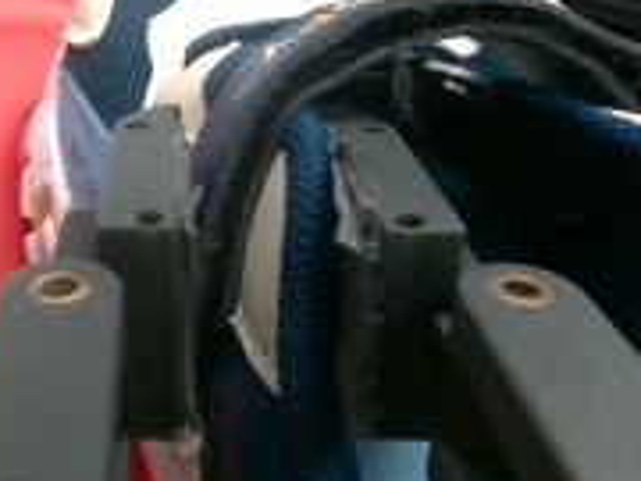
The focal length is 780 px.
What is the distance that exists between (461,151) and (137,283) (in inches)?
2.87

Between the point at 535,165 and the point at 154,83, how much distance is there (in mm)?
76

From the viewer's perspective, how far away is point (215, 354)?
9.9 centimetres

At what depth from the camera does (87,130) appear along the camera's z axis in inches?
6.07

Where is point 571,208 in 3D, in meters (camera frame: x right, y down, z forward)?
(0.036, -0.005, 0.121)

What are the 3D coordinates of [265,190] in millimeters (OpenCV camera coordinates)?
(-7, -6, 98)

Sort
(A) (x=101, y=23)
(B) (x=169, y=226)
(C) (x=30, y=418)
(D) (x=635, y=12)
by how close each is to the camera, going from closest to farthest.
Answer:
1. (C) (x=30, y=418)
2. (B) (x=169, y=226)
3. (A) (x=101, y=23)
4. (D) (x=635, y=12)

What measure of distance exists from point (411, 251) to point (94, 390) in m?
0.036

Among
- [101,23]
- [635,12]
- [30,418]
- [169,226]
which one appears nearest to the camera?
[30,418]

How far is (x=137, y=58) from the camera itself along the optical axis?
0.161 metres

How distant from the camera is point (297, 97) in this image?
3.96 inches

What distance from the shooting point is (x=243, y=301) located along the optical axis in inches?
3.84

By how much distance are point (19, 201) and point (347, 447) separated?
0.127 metres

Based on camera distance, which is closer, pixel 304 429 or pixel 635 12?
pixel 304 429

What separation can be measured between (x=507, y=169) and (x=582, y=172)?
0.054 feet

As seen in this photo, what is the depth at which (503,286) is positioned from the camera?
0.081 m

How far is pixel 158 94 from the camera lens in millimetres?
146

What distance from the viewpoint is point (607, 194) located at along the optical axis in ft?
0.370

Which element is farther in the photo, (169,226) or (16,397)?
(169,226)

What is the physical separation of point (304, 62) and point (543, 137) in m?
0.040

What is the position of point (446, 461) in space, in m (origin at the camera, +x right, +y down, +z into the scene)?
(0.012, 0.022, 0.082)

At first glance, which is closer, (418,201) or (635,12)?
(418,201)

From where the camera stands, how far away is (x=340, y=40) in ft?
0.334
